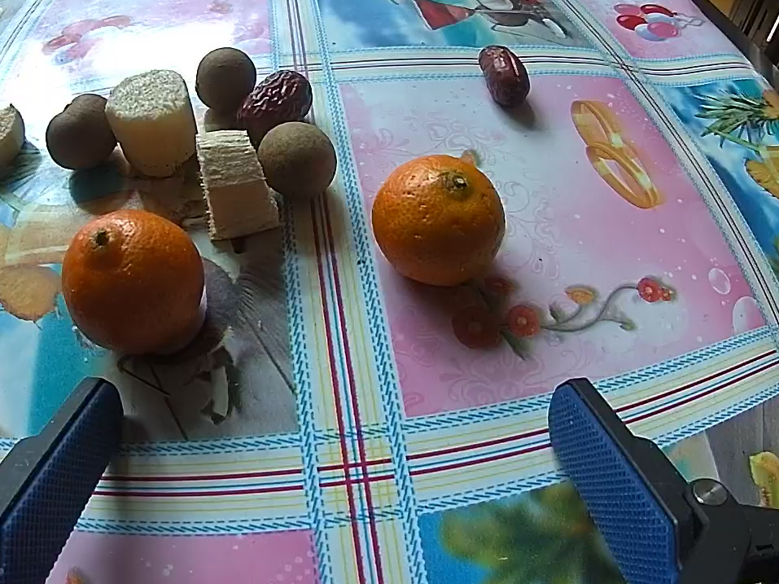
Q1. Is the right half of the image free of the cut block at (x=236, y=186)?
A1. yes

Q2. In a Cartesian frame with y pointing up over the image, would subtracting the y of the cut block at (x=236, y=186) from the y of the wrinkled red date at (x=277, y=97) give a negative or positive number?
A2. positive

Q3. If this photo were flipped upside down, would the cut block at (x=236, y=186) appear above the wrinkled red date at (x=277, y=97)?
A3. yes

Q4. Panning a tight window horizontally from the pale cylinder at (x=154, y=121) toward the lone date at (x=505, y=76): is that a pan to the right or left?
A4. right

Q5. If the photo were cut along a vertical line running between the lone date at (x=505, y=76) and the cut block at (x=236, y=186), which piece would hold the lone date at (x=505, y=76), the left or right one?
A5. right

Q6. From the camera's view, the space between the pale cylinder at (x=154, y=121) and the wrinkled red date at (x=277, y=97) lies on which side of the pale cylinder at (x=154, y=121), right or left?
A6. right

